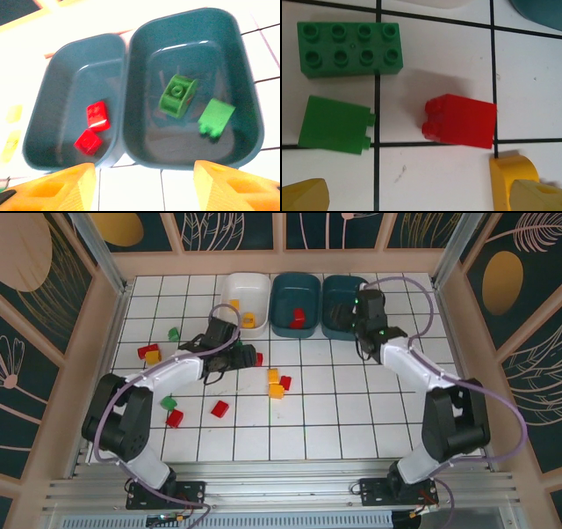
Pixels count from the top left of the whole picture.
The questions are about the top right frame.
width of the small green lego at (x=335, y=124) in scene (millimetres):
38
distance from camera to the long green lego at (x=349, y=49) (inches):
5.4
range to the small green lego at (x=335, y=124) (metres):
0.137
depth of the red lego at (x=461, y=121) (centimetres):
14.3
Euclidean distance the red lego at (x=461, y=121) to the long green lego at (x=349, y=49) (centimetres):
8.5
